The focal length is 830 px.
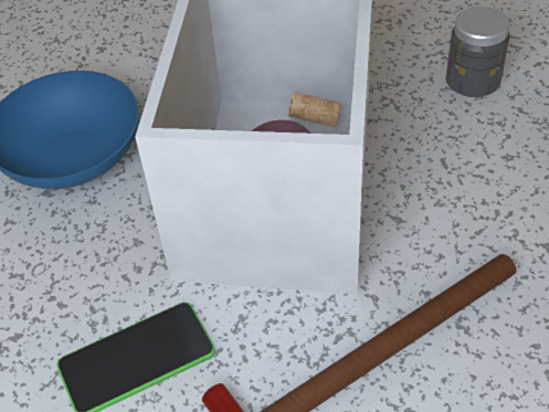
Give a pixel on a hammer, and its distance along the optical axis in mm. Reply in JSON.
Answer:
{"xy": [345, 369], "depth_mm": 789}

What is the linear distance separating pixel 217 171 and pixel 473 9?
1.465ft

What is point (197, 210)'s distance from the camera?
0.799 meters

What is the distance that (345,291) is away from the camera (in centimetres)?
87.2

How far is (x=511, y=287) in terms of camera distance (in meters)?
0.871

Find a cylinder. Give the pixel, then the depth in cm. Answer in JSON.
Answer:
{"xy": [314, 108], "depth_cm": 100.9}

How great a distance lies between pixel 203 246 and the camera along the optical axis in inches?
33.17

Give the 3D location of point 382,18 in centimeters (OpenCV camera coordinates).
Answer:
(15.1, -26.4, 117.6)

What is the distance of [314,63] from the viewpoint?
101.5 centimetres

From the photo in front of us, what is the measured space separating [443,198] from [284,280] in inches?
8.52

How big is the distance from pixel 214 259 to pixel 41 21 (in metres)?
0.574

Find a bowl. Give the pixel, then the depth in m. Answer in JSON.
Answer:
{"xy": [62, 129], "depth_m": 1.056}

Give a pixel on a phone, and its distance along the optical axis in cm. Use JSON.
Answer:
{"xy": [134, 359], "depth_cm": 82.5}

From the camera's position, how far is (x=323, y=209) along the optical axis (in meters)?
0.777

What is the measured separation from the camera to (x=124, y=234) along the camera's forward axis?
3.090 feet

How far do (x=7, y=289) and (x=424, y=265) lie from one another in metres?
0.456

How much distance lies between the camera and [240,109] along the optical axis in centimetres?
106.4

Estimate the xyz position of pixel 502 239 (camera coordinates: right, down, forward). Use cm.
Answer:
(24.3, 3.5, 91.2)
